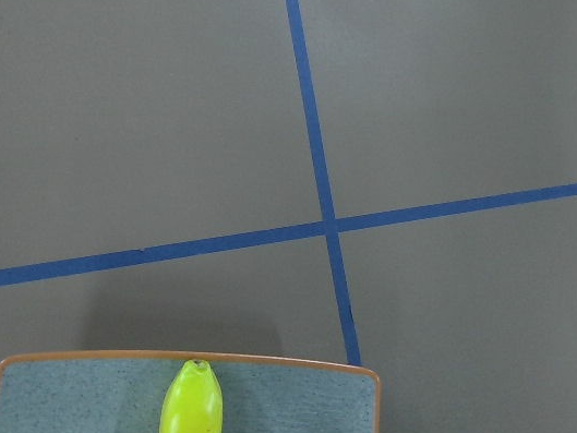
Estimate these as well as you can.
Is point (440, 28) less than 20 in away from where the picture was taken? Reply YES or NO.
YES
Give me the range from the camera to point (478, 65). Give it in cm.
About 42.7 cm.
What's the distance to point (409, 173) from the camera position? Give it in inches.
Approximately 15.7 in.
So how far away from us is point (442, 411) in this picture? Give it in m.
That's 0.385 m.
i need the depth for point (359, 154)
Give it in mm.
It's 389 mm away.
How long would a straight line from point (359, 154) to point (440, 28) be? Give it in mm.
About 136 mm apart.
